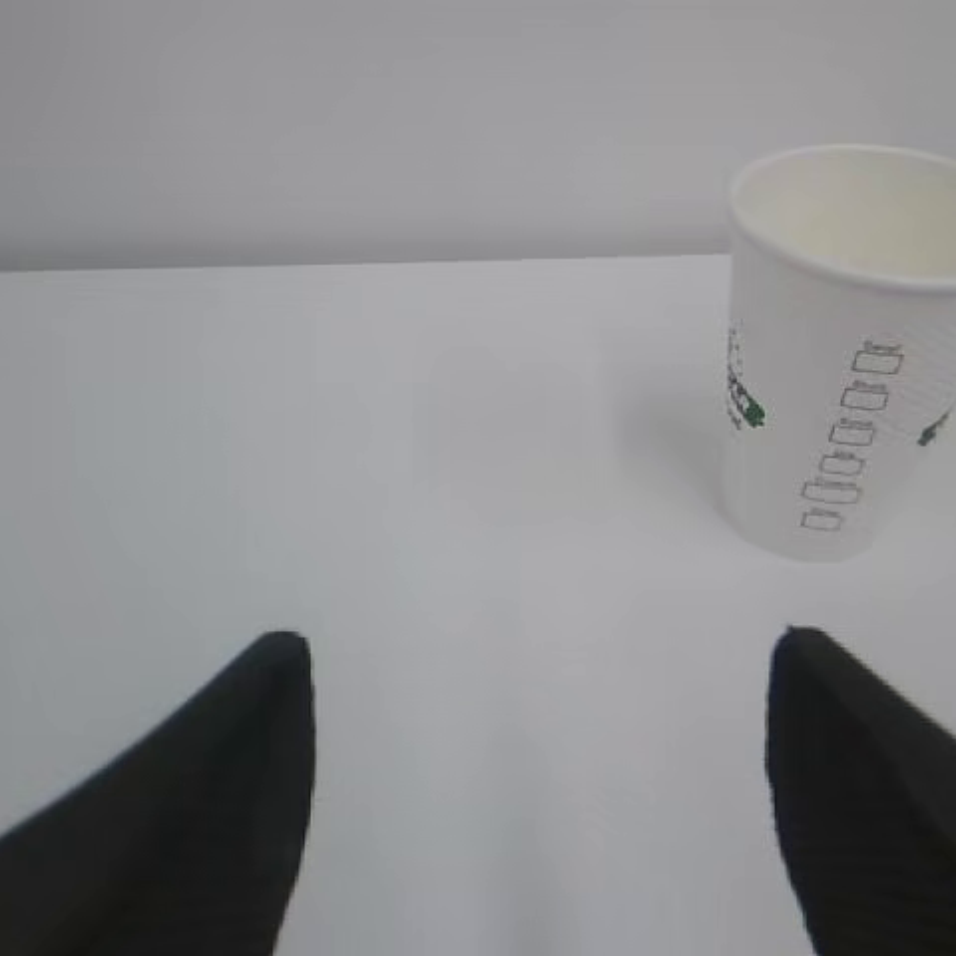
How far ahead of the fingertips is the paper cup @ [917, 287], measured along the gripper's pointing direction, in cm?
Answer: 14.4 cm or so.
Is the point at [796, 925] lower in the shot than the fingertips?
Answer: Yes.
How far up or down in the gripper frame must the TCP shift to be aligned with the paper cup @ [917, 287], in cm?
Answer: It's 2.1 cm up in the gripper's frame.
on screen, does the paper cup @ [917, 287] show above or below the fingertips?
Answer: The paper cup @ [917, 287] appears above the fingertips in the picture.
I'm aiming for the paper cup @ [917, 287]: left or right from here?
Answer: Pretty sure it's right.
